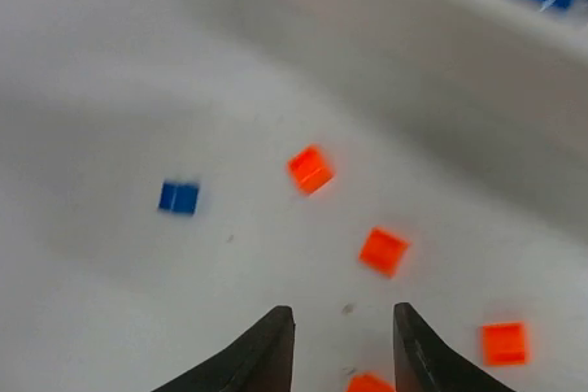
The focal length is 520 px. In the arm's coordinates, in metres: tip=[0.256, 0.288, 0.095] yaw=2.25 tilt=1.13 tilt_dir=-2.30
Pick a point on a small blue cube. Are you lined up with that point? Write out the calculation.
Small blue cube: at (178, 199)
Where the gripper would land if lowered straight down: (406, 330)
Offset right in the picture ≈ -0.113 m
Offset up in the picture ≈ 0.068 m
Picture right, in the arm's axes = (cos(yaw), sin(yaw)) = (cos(2.25), sin(2.25)) = (-0.628, 0.778)
Picture up, in the arm's axes = (-sin(yaw), cos(yaw)) = (-0.778, -0.628)
Move = offset right * picture right + offset up * picture up = -0.113 * (-0.628, 0.778) + 0.068 * (-0.778, -0.628) = (0.018, -0.131) m
Goal = tip + move = (0.256, 0.288) + (0.018, -0.131) = (0.274, 0.157) m
Length of the move = sqrt(0.018^2 + (-0.131)^2) = 0.132 m
Lined up (within 0.02 m)? 0.132 >= 0.02, so no
